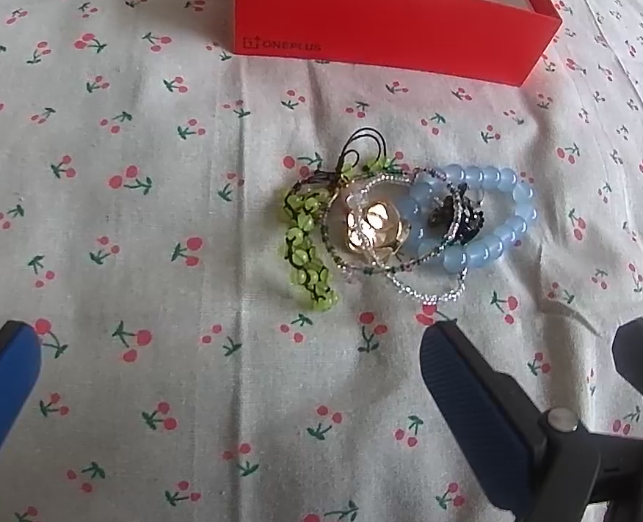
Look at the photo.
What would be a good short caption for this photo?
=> Beaded jewellery on a cherry-print cloth
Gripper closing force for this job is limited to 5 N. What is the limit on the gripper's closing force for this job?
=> The gripper's closing force is limited to 5 N.
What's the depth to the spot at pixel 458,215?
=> Approximately 0.198 m.
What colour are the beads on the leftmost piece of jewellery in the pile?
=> Yellowish green
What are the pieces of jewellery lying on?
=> They are lying on a pale cloth with a cherry print.
